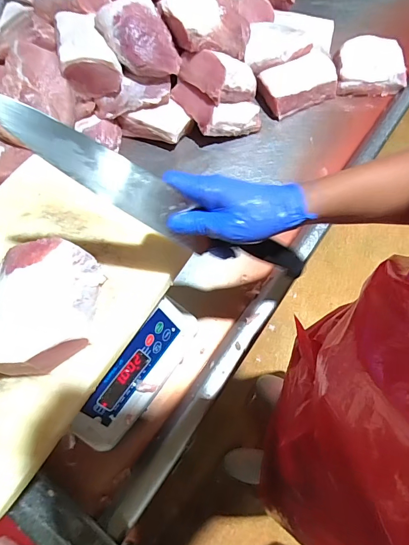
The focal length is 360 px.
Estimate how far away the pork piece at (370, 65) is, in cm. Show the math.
Edges: (335, 65), (405, 65)
Real span: about 16.3 cm
Span in pixels = 405 - 335 = 70 px
Distance from the camera = focal length * real span / span in pixels = 360 * 16.3 / 70 = 83.8 cm
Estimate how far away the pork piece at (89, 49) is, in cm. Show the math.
Edges: (62, 11), (105, 96)
Real span: about 18.8 cm
Span in pixels = sqrt((105 - 62)^2 + (96 - 11)^2) = 95 px
Distance from the camera = focal length * real span / span in pixels = 360 * 18.8 / 95 = 71.2 cm
